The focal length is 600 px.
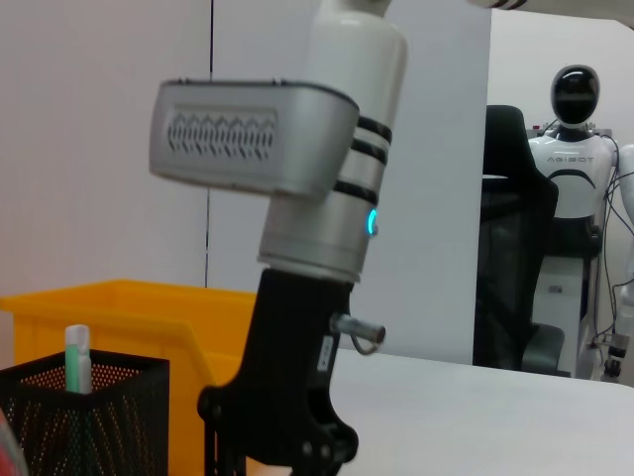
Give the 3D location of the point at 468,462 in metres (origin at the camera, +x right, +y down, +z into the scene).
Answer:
(0.128, 0.181, 0.495)

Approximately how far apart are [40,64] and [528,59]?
2.32 metres

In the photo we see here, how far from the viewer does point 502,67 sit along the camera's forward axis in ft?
8.39

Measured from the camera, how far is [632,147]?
2146 millimetres

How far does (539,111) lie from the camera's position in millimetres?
2525

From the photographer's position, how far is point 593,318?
2.36 meters

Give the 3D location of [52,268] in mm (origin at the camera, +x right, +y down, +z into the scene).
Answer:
(-269, 29, 637)

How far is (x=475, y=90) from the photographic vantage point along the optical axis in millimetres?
799

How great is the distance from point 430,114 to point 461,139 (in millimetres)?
53

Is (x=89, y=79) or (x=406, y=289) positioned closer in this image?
(x=89, y=79)

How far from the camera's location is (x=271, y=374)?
11.66 inches

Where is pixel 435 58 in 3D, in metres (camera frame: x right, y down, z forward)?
(0.167, -0.243, 0.810)

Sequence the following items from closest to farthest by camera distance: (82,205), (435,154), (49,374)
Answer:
1. (49,374)
2. (82,205)
3. (435,154)

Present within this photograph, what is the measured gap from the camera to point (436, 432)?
1.823ft

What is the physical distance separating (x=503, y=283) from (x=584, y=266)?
0.95 meters

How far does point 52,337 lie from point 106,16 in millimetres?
395

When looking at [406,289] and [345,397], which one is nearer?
[345,397]

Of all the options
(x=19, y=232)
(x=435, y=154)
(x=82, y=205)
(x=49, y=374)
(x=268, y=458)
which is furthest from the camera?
(x=435, y=154)

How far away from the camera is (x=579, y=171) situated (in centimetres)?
216.3

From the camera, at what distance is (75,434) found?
29.7 centimetres

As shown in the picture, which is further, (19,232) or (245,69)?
(245,69)

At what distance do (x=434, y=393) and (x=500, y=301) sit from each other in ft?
3.16

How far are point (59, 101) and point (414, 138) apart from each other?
44.4 centimetres
